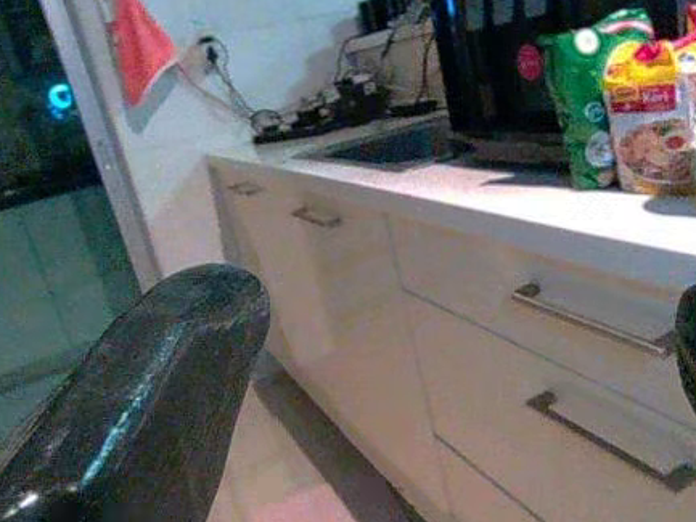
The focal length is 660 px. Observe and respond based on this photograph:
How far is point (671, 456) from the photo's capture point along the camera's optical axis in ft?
1.719

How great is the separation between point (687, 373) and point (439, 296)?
0.731 metres

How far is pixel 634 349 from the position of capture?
20.39 inches

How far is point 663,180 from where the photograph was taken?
55.5 cm

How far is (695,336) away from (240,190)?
1.481 metres

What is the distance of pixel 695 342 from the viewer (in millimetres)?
92

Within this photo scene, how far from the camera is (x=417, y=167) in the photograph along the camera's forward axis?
3.098ft

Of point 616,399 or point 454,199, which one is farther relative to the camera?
point 454,199

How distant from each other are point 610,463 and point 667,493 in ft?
0.227

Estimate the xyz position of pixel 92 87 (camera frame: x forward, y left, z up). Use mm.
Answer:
(1611, 606, 415)

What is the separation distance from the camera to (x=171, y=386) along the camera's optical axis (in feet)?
0.235

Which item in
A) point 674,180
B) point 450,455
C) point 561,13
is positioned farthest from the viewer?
point 450,455

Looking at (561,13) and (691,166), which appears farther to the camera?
(561,13)

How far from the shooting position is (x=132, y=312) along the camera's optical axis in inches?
3.21

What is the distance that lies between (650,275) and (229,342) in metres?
0.456

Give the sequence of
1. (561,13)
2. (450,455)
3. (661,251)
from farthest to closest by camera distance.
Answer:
(450,455) > (561,13) > (661,251)

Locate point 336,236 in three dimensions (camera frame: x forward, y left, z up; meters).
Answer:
(1.066, 0.017, 0.039)

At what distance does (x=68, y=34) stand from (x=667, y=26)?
136.9cm

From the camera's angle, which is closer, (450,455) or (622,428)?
(622,428)

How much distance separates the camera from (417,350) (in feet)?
3.083

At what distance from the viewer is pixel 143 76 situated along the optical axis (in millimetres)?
1518

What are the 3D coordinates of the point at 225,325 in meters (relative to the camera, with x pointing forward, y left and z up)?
(0.085, 0.015, -0.008)

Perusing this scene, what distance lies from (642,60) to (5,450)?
0.598 m
